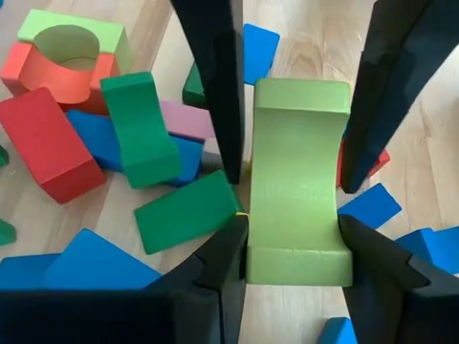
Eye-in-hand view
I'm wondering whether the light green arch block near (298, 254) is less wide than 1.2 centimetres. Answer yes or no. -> No.
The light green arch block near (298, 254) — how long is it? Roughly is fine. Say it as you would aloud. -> Six centimetres.
